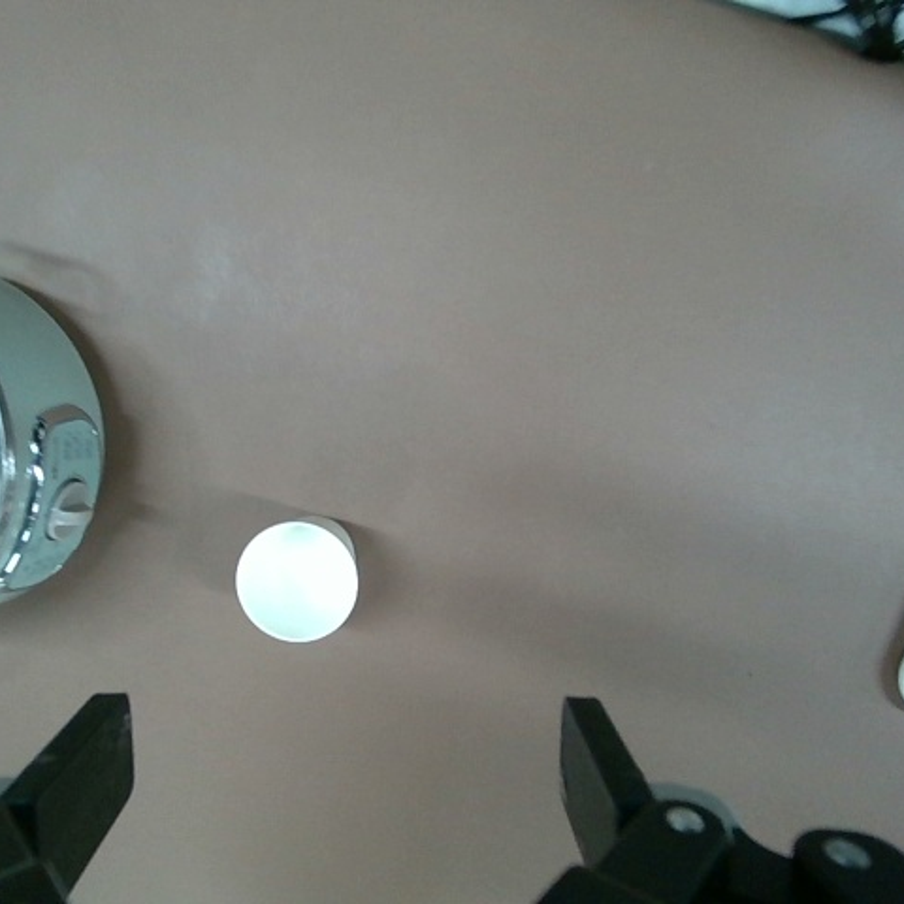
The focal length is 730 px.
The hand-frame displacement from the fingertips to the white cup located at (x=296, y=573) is 5.1cm left, 3.6cm down and 29.6cm forward.
